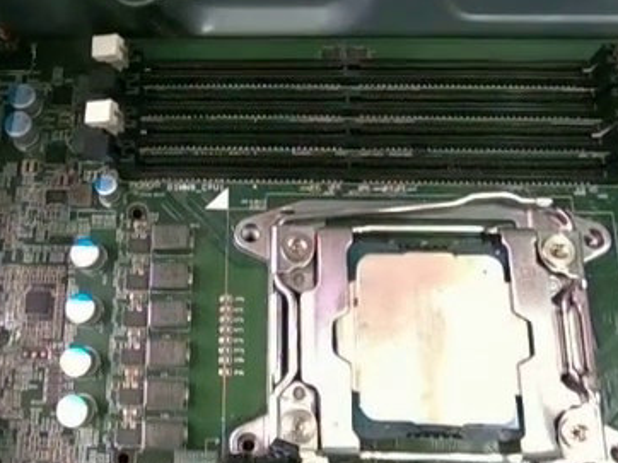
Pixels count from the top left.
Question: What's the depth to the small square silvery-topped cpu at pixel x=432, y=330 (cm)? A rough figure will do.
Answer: Around 18cm.

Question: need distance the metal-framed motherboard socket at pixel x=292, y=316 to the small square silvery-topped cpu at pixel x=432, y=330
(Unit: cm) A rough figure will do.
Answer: Around 4cm.

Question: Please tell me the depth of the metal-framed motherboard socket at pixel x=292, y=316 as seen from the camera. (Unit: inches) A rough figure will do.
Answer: Around 7in.

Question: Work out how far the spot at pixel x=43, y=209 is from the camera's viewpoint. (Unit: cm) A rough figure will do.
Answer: Around 19cm.

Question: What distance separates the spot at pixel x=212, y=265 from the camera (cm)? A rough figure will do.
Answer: Around 19cm.

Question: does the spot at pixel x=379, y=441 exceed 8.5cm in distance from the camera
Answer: Yes.

